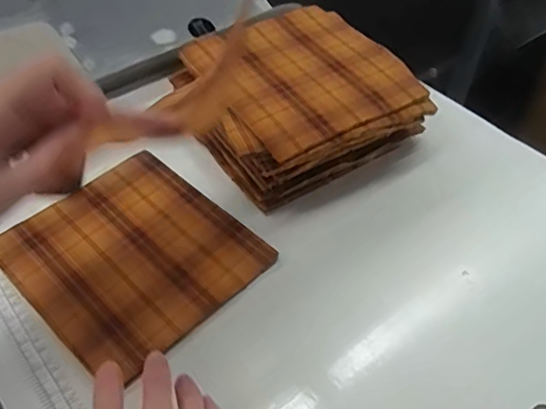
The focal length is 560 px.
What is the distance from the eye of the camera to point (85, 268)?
455mm

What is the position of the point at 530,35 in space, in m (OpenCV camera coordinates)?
(0.798, -0.525, 1.734)

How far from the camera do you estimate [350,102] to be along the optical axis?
505 millimetres

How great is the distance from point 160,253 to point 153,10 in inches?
21.33

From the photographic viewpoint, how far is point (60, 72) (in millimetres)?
244

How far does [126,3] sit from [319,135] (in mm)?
535

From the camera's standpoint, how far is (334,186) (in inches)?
21.13

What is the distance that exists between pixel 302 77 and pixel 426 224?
180 mm

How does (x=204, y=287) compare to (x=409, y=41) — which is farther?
(x=409, y=41)

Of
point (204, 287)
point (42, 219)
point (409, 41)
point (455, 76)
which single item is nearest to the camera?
point (204, 287)

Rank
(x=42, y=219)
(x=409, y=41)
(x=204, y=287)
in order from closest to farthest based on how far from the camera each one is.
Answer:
(x=204, y=287) → (x=42, y=219) → (x=409, y=41)

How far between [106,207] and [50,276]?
0.083 m

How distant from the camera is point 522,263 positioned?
0.486 metres

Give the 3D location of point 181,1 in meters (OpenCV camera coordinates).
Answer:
(-0.145, -0.322, 0.876)

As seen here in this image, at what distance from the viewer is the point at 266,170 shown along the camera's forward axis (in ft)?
1.572

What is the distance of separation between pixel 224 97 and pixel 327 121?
95mm

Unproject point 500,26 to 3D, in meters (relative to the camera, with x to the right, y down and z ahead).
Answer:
(0.711, -0.556, 1.748)

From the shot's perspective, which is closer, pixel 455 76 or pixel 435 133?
pixel 435 133

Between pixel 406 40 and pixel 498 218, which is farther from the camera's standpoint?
pixel 406 40

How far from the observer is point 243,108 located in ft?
1.617

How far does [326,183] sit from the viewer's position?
1.762 ft

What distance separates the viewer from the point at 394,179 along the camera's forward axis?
0.548 meters

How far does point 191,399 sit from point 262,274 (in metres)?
0.165
